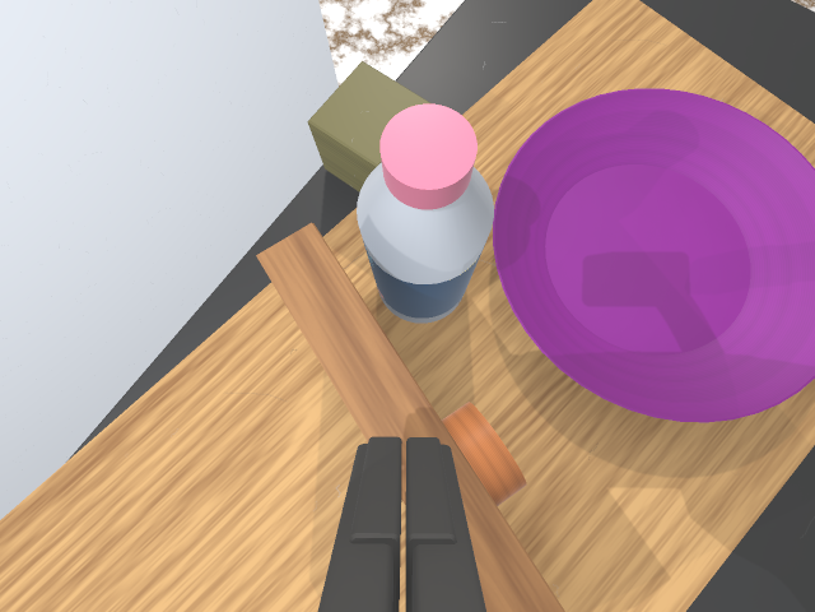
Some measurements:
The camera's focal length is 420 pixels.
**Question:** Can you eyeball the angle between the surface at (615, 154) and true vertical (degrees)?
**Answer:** 59°

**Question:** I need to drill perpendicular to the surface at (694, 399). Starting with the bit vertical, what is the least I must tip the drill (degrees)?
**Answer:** 35°

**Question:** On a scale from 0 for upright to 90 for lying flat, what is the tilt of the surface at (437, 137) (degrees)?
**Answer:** 90°

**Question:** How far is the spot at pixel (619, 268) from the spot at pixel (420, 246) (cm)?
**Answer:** 16.6cm

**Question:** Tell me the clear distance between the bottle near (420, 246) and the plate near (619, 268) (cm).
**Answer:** 1.3cm

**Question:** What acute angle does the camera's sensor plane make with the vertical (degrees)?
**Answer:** 76°

